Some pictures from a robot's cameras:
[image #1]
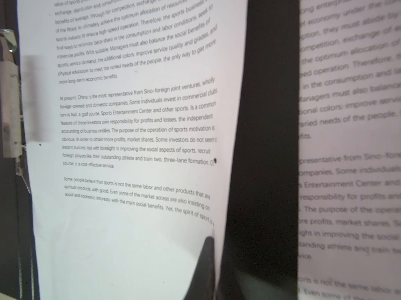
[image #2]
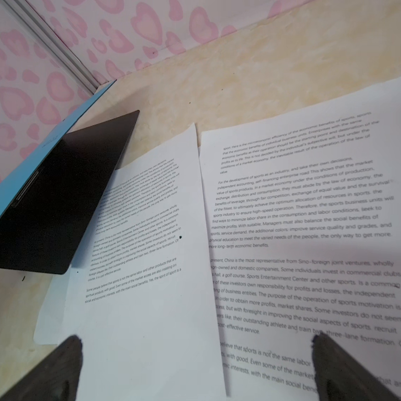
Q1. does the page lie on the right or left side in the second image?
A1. Left

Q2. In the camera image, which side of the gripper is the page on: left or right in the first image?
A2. Left

